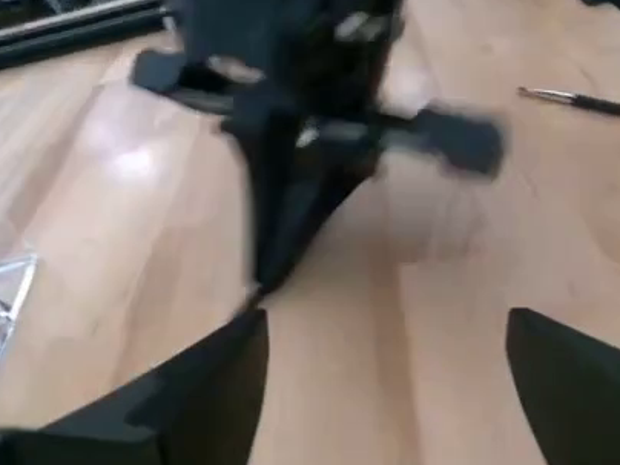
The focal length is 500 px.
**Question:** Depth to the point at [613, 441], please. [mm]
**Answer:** The point at [613, 441] sits about 68 millimetres away.

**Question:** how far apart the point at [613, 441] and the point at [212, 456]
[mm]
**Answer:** Looks like 59 millimetres.

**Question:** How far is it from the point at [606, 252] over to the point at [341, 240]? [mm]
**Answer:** Roughly 127 millimetres.

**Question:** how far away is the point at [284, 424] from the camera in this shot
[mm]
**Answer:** 195 millimetres from the camera.

